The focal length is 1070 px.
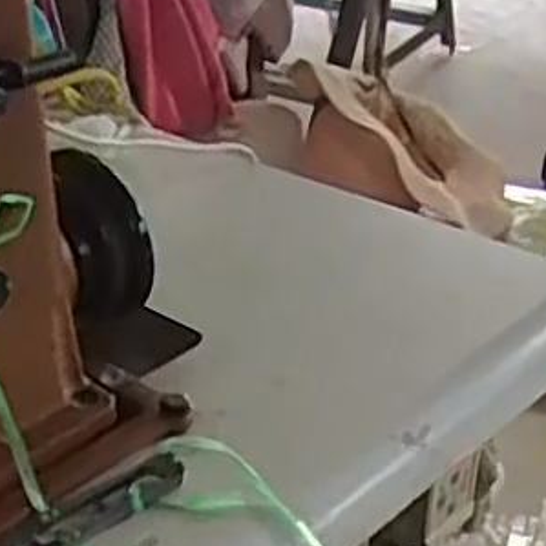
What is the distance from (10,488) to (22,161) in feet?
0.470

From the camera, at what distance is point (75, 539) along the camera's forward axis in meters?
0.444

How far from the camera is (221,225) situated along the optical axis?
0.752 m

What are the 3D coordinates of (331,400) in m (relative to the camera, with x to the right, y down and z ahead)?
(0.039, 0.086, 0.726)

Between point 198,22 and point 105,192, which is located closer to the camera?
point 105,192

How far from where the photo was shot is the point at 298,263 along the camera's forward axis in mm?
732

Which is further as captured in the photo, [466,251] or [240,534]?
[466,251]

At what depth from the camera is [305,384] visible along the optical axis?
73.7 centimetres

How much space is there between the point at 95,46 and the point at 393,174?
0.366 meters

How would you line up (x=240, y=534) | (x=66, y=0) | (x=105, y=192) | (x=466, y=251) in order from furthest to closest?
(x=66, y=0) > (x=466, y=251) > (x=105, y=192) > (x=240, y=534)

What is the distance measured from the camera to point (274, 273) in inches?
29.07

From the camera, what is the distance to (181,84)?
123.9 centimetres

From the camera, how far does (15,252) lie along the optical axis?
466 mm

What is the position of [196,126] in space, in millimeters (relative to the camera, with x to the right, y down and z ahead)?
(-90, -168, 1261)

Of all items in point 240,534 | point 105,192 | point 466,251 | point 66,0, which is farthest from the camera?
point 66,0

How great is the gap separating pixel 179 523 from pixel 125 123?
47.1cm

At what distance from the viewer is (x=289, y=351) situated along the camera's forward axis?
73.9 cm

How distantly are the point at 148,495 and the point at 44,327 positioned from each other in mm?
92

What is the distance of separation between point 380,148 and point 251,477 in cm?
79.0

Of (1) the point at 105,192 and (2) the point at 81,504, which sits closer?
(2) the point at 81,504

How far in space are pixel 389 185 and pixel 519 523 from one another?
56.9 centimetres

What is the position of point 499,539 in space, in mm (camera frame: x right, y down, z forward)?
(312, 368, 1485)

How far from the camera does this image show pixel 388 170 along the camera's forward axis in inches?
49.65
